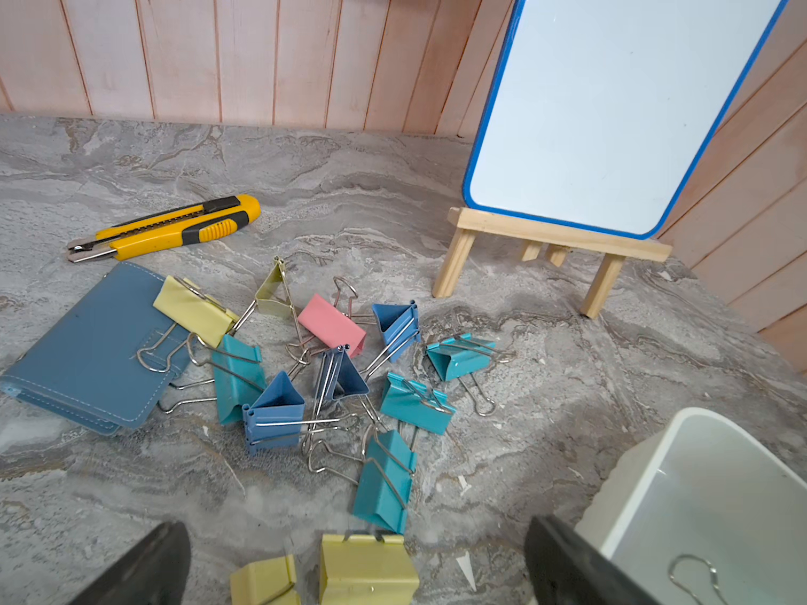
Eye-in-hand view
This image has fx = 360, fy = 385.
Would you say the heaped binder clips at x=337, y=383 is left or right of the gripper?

left

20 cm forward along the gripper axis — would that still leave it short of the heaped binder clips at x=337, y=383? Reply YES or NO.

NO

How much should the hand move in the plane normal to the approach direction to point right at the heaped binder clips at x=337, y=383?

left 1.3 cm; down 4.5 cm

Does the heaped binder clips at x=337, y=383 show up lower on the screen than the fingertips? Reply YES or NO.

NO

